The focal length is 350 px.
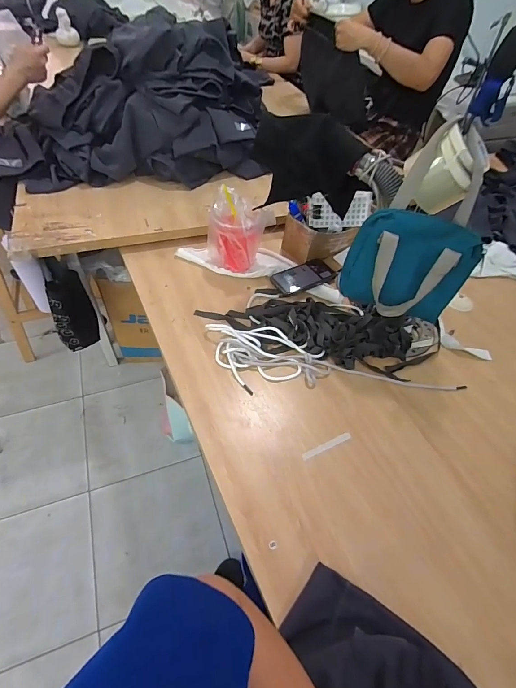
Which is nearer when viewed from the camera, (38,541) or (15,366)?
(38,541)

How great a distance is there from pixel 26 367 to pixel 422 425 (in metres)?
1.62

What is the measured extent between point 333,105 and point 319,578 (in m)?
1.55

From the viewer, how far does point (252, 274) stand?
33.21 inches

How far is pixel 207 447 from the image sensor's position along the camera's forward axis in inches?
22.50

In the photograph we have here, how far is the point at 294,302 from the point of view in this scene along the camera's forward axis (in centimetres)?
79.8

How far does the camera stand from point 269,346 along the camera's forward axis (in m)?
0.72

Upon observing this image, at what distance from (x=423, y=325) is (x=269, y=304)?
0.35 m

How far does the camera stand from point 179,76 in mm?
946

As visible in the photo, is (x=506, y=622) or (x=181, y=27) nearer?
(x=506, y=622)

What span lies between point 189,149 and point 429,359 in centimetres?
83.7

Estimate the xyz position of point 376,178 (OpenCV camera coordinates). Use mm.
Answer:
(199, -277, 580)

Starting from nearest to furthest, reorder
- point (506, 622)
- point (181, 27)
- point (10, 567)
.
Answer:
point (506, 622) < point (181, 27) < point (10, 567)

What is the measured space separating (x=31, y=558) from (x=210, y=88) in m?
1.53

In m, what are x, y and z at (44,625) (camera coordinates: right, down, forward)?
(-0.605, 0.798, 0.987)

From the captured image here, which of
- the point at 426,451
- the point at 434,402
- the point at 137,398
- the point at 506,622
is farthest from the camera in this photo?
the point at 137,398

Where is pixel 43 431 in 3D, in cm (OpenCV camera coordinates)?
(-83.7, 34.3, 135.8)

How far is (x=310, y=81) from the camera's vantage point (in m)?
1.39

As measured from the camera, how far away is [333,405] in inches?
25.44

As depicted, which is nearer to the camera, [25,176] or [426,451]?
[426,451]

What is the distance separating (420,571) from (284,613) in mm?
197

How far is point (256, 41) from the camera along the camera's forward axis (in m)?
1.99

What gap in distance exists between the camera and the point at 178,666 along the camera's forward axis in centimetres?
24.7
